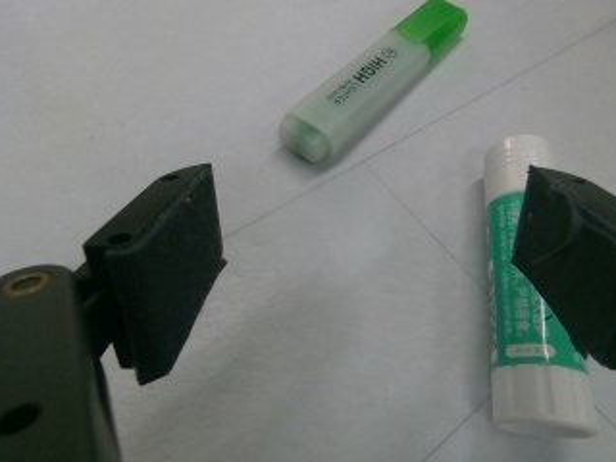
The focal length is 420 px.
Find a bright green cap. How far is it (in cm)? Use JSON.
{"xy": [432, 25], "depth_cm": 19.6}
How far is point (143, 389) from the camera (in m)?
0.119
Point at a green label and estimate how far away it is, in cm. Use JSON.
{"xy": [532, 339], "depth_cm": 11.2}
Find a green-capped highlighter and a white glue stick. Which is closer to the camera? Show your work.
Green-capped highlighter: at (328, 120), depth ~ 15.9 cm
White glue stick: at (539, 384), depth ~ 10.7 cm
Depths: 10.7 < 15.9
Answer: white glue stick
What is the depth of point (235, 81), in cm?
18.6
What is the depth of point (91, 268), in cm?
7.0
